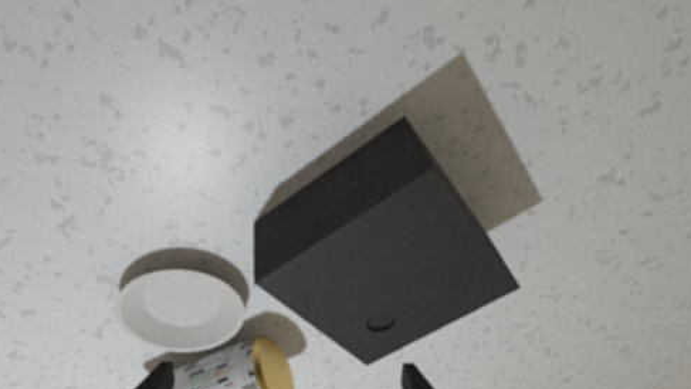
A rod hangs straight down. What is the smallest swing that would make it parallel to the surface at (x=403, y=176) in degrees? 1 deg
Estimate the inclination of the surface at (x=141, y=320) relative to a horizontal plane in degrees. 39 deg
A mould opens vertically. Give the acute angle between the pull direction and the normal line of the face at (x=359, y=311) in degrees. 1 deg
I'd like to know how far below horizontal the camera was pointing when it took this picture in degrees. 53 deg
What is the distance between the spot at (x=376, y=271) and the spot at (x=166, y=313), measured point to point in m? 0.18 m
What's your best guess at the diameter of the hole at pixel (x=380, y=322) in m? 0.02 m
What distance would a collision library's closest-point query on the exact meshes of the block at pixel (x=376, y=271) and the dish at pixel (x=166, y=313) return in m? 0.04 m
